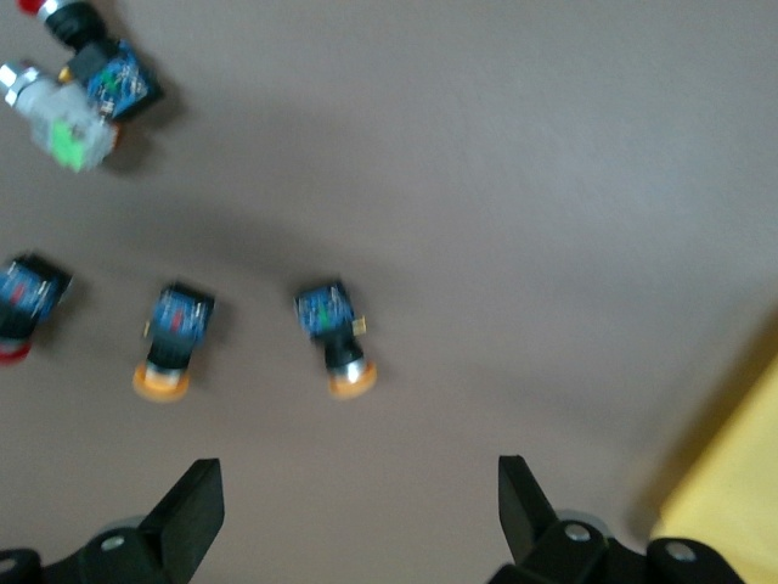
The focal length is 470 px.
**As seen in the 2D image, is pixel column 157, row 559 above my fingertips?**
No.

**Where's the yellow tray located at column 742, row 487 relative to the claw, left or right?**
Right!

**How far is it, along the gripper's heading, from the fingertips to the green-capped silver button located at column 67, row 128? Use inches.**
5.2 in along the approach axis.

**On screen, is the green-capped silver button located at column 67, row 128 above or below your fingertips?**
In the image, the green-capped silver button located at column 67, row 128 is above the fingertips.

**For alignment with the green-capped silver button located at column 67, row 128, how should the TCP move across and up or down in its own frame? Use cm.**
Shift 18.1 cm to the left and 14.4 cm up.

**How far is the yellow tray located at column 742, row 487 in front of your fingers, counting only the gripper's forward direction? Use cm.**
21.8 cm along the approach axis.

